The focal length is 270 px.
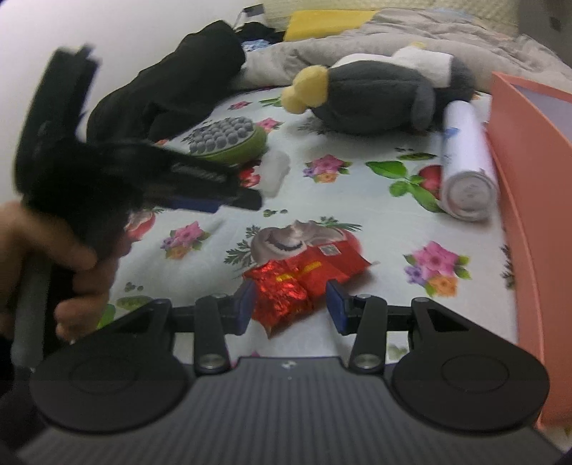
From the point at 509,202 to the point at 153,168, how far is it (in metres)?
0.284

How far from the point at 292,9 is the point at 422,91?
5.842ft

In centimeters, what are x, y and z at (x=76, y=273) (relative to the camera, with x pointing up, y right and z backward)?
(-3.0, -12.7, -11.8)

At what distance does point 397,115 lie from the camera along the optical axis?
293 mm

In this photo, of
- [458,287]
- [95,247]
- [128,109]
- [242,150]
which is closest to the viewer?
[95,247]

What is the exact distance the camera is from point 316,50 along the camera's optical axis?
53.6 centimetres

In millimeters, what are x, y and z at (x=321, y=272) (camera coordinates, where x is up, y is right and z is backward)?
(-37, 24, -198)

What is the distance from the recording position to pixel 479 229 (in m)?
0.209

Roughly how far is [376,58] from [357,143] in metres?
0.129

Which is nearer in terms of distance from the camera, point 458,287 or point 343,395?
point 343,395

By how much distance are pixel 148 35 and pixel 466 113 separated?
1.760 metres

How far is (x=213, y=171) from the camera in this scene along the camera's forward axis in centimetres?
15.3

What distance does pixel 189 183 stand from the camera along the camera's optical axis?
0.143m

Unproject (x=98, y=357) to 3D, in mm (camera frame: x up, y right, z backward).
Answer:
(-37, -53, -52)

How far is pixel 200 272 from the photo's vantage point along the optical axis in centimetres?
24.0

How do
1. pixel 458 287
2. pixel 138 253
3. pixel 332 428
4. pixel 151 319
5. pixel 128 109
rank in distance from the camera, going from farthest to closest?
pixel 128 109 > pixel 138 253 > pixel 458 287 > pixel 151 319 > pixel 332 428

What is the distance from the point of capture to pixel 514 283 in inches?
6.21

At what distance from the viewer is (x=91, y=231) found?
0.122 m

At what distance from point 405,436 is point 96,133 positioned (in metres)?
0.924

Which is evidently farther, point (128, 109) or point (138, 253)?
point (128, 109)

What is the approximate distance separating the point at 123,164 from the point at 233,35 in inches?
24.48

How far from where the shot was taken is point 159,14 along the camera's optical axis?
3.847 ft

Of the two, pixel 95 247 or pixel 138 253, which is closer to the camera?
pixel 95 247
